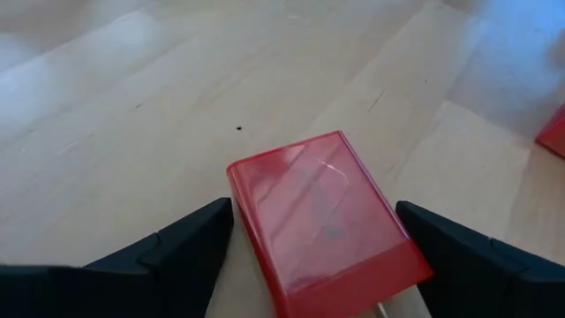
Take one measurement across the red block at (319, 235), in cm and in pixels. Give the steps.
Actual size: about 4.3 cm
Edges: (257, 258), (391, 209)
Apparent size = sqrt((391 - 257)^2 + (258 - 209)^2) = 143 px
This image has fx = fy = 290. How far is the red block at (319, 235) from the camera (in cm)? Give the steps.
Distance from the camera = focal length * actual size / apparent size = 290 * 4.3 / 143 = 8.7 cm
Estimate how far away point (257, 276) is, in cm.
9.9
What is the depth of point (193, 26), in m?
0.17
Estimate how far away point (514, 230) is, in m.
0.12
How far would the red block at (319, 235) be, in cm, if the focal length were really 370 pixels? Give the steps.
Distance from the camera = focal length * actual size / apparent size = 370 * 4.3 / 143 = 11.1 cm
